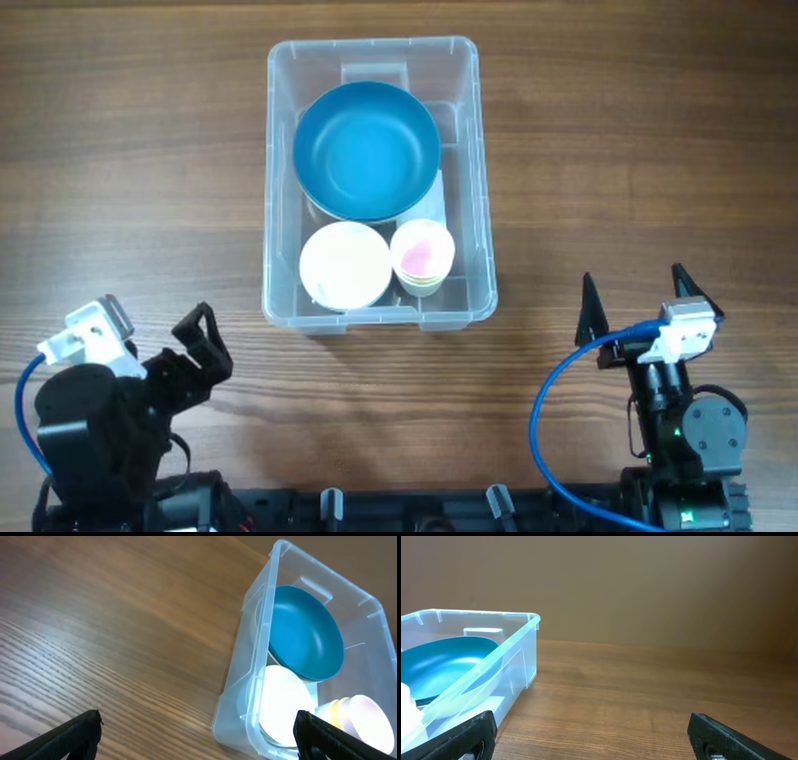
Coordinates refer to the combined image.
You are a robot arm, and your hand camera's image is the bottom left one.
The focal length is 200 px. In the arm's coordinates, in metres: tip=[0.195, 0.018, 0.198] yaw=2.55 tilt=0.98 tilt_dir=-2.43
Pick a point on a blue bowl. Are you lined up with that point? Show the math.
Blue bowl: pixel (304, 631)
Where the gripper would land, going straight down: (140, 739)
Error right in the picture ≈ 0.319 m
Error up in the picture ≈ 0.225 m
Picture right, in the arm's axes = (cos(yaw), sin(yaw)) = (cos(2.55), sin(2.55)) = (-0.830, 0.558)
Picture up, in the arm's axes = (-sin(yaw), cos(yaw)) = (-0.558, -0.830)
Move = error right × picture right + error up × picture up = 0.319 × (-0.830, 0.558) + 0.225 × (-0.558, -0.830) = (-0.390, -0.009) m
Target = tip + move = (0.195, 0.018) + (-0.390, -0.009) = (-0.195, 0.009) m
Length of the move = √((-0.390)² + (-0.009)²) = 0.390 m
Lined up (within 0.02 m)? 0.390 ≥ 0.02, so no
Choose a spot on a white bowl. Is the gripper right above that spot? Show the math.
White bowl: pixel (282, 700)
Where the gripper would land, going straight down: (140, 739)
Error right in the picture ≈ 0.195 m
Error up in the picture ≈ 0.056 m
Picture right, in the arm's axes = (cos(yaw), sin(yaw)) = (cos(2.55), sin(2.55)) = (-0.830, 0.558)
Picture up, in the arm's axes = (-sin(yaw), cos(yaw)) = (-0.558, -0.830)
Move = error right × picture right + error up × picture up = 0.195 × (-0.830, 0.558) + 0.056 × (-0.558, -0.830) = (-0.193, 0.062) m
Target = tip + move = (0.195, 0.018) + (-0.193, 0.062) = (0.002, 0.080) m
Length of the move = √((-0.193)² + 0.062²) = 0.203 m
Lined up (within 0.02 m)? 0.203 ≥ 0.02, so no
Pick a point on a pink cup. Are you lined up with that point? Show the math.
Pink cup: pixel (365, 716)
Where the gripper would land, going straight down: (140, 739)
Error right in the picture ≈ 0.289 m
Error up in the picture ≈ 0.031 m
Picture right, in the arm's axes = (cos(yaw), sin(yaw)) = (cos(2.55), sin(2.55)) = (-0.830, 0.558)
Picture up, in the arm's axes = (-sin(yaw), cos(yaw)) = (-0.558, -0.830)
Move = error right × picture right + error up × picture up = 0.289 × (-0.830, 0.558) + 0.031 × (-0.558, -0.830) = (-0.257, 0.136) m
Target = tip + move = (0.195, 0.018) + (-0.257, 0.136) = (-0.062, 0.154) m
Length of the move = √((-0.257)² + 0.136²) = 0.291 m
Lined up (within 0.02 m)? 0.291 ≥ 0.02, so no
